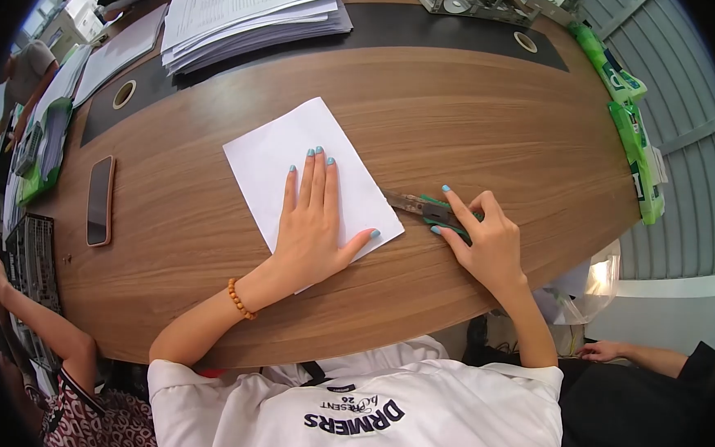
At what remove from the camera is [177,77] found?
0.300 metres

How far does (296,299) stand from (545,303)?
674 mm

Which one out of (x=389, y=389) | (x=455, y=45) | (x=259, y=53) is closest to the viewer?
(x=389, y=389)

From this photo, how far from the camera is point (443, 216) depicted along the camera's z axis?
0.284 meters

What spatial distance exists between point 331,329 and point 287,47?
16.54 inches

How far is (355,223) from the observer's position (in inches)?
11.57

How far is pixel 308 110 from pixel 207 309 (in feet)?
0.898

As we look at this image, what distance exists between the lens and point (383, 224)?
292 millimetres

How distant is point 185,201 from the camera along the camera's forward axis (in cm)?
28.2

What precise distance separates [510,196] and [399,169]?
171 millimetres

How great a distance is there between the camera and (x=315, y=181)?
0.942 feet

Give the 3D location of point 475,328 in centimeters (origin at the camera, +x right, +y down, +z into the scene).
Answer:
(54.6, 49.0, 100.7)

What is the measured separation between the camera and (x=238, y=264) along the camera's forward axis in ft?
0.923

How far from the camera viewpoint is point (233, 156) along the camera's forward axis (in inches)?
11.51

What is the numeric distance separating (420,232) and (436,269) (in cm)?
5.0

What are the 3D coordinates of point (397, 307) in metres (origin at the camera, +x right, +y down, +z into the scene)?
(0.047, 0.101, 0.289)

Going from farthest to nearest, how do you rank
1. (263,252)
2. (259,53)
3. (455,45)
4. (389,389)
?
(455,45), (259,53), (263,252), (389,389)

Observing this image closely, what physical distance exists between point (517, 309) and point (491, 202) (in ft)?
0.436

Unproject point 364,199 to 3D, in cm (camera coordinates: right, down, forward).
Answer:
(0.8, -2.7, 29.4)

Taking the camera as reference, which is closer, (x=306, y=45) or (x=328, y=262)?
(x=328, y=262)

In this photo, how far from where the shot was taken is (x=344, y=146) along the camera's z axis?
30.2 cm

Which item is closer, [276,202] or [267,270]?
[267,270]
